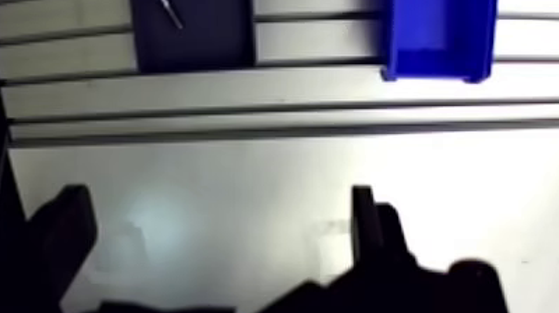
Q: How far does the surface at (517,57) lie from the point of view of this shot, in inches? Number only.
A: 21.7
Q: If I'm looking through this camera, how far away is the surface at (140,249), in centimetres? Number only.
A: 65.6
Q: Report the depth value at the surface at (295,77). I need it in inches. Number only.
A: 22.5
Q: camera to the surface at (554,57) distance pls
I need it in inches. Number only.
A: 21.6
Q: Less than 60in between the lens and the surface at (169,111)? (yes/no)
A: yes
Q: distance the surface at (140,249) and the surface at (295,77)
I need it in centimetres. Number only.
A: 29.2
